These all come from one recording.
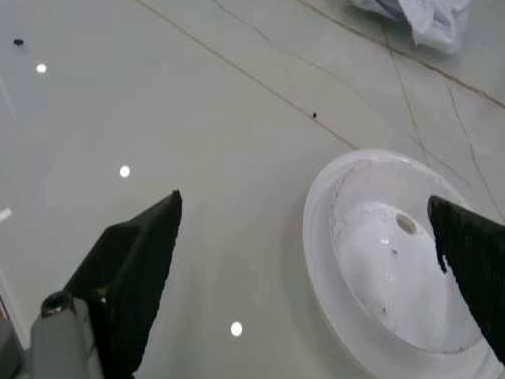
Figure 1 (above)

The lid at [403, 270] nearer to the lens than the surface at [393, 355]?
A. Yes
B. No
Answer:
B
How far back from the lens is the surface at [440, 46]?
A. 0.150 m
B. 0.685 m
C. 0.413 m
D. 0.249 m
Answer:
D
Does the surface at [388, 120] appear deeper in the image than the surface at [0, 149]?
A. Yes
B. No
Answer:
A
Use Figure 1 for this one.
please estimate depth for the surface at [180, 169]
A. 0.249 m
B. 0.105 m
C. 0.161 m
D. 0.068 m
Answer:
C
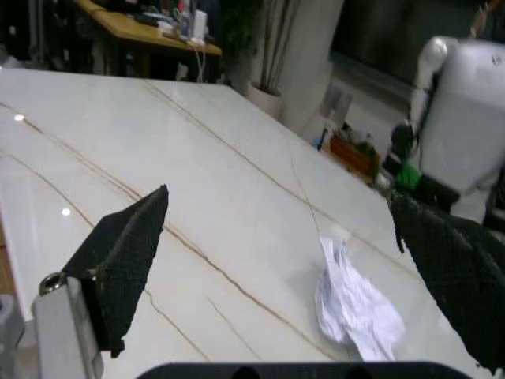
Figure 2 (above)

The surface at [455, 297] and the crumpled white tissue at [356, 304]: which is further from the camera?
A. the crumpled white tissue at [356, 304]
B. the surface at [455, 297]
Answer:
A
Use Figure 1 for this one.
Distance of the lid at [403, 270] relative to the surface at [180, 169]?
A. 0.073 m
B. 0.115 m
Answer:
B
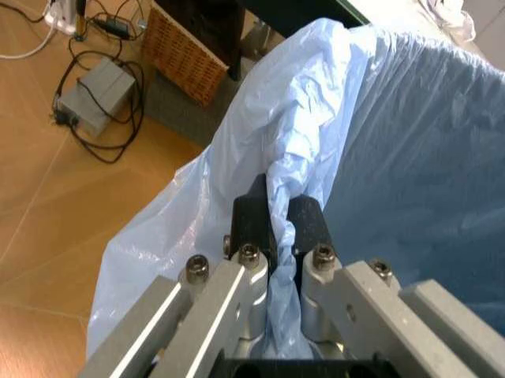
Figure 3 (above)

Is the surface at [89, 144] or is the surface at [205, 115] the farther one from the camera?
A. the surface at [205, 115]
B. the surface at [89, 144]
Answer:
A
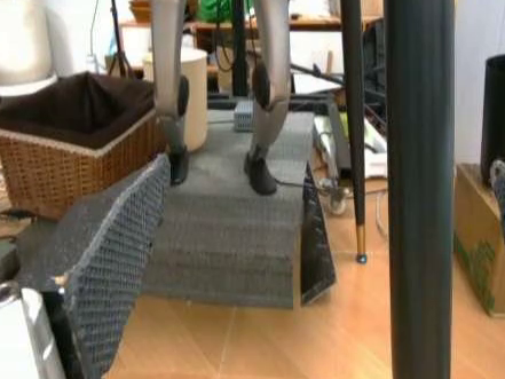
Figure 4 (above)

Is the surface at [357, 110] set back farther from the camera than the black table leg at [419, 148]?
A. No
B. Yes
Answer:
B
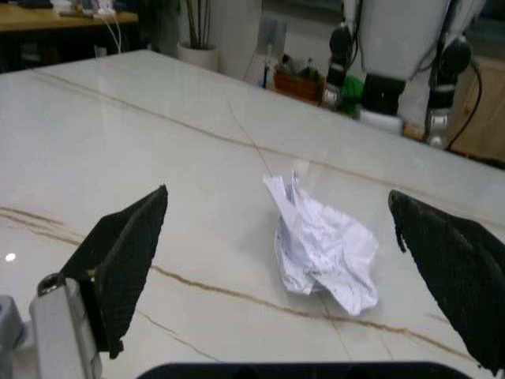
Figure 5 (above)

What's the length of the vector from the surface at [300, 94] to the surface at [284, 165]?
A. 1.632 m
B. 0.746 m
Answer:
A
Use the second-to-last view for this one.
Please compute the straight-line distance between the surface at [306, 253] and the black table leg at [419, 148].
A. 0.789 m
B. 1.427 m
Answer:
A
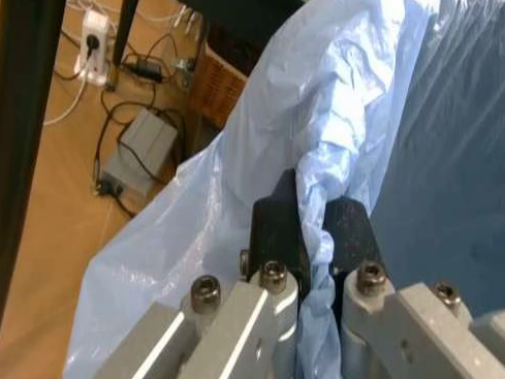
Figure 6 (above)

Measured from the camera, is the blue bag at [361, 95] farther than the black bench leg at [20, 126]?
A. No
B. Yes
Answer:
A
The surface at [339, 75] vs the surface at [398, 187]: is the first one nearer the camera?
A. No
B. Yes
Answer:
B
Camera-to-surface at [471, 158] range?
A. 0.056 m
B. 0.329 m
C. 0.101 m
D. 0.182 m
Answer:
D
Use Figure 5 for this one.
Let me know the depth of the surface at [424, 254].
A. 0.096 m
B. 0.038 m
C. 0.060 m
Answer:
A
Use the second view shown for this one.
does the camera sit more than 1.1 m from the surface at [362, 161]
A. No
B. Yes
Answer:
B
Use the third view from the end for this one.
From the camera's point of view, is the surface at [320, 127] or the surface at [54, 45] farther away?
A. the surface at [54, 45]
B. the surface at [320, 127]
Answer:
A
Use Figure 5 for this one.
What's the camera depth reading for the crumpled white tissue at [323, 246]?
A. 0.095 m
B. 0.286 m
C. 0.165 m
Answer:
B
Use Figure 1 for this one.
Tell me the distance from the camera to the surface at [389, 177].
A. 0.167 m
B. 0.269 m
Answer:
A
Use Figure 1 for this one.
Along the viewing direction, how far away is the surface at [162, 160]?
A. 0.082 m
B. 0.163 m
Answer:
B
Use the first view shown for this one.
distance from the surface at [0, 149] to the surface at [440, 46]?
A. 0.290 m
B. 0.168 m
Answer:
A
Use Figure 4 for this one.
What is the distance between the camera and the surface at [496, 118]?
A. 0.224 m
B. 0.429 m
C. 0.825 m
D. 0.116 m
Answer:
C
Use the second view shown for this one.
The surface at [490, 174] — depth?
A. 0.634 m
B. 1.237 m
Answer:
A
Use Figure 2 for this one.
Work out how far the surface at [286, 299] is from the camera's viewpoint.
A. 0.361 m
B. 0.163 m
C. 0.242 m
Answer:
A
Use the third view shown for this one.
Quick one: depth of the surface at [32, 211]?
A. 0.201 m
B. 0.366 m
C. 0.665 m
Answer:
C
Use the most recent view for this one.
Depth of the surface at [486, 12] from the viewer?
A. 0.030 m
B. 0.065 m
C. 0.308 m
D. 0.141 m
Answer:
D
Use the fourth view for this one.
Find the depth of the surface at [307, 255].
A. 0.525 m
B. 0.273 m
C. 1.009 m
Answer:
C
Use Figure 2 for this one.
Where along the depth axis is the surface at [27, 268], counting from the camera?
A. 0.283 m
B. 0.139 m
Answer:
A
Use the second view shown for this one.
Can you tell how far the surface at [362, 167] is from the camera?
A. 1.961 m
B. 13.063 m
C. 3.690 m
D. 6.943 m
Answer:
A
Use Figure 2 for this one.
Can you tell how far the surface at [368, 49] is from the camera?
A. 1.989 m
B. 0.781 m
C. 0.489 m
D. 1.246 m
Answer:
A
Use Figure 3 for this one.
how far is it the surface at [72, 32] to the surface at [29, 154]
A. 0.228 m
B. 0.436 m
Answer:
B
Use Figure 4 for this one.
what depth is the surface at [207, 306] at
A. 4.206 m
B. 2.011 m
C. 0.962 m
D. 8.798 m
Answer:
C
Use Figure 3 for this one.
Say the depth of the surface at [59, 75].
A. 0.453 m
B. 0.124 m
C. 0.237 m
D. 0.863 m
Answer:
D
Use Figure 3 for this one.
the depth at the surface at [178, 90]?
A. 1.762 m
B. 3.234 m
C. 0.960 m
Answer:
C
